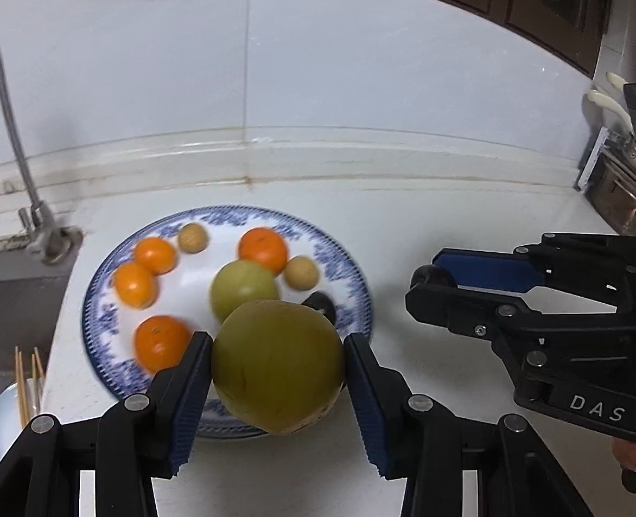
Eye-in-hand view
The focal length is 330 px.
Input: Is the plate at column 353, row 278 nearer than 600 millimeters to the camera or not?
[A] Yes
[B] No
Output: A
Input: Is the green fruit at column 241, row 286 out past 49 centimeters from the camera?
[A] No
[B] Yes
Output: A
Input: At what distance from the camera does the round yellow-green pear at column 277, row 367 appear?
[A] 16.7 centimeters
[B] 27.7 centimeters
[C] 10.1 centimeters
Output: C
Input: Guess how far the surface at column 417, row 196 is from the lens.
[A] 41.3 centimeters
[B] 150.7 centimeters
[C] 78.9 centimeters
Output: A
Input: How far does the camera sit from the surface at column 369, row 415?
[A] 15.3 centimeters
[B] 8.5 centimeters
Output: B
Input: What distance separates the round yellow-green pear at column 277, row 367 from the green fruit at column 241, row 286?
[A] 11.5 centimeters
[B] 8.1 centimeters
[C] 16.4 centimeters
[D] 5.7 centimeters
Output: A
